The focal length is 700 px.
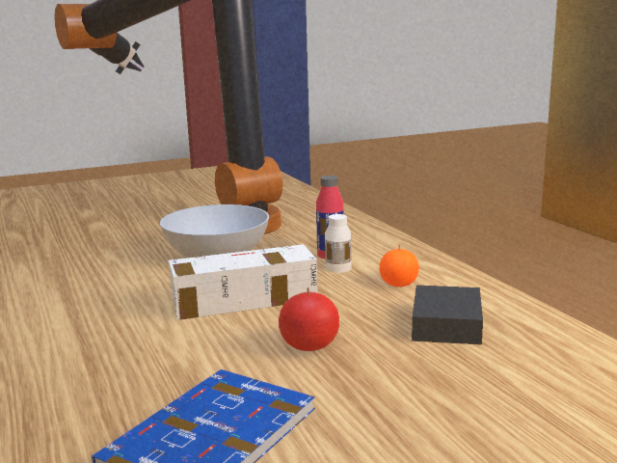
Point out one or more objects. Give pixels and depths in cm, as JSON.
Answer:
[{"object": "box", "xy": [240, 281], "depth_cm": 101.7}, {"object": "bowl", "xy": [214, 224], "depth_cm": 133.7}, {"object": "bottle", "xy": [337, 244], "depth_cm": 115.3}]

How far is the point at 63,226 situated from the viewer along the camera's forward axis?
147.2 centimetres

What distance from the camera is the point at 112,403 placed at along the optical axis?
2.620 ft

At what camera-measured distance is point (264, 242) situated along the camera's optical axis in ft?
4.374

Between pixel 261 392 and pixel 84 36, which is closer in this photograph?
pixel 261 392

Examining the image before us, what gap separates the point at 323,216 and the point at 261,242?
0.173 metres

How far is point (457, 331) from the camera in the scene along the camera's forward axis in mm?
902

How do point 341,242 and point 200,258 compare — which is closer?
point 200,258

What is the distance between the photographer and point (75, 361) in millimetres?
899

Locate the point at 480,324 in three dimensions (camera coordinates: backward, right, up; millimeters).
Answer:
(-893, 221, -120)

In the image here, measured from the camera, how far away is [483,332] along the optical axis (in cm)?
93.7

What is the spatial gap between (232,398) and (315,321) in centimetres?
15.0

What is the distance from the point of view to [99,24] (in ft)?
4.865

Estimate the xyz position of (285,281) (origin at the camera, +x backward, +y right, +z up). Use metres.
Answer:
(-1.037, -0.033, -0.073)

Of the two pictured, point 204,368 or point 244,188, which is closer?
point 204,368

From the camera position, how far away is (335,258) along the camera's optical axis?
3.809ft

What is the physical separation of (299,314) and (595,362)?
37.0 cm

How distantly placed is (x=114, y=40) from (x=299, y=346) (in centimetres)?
97.0
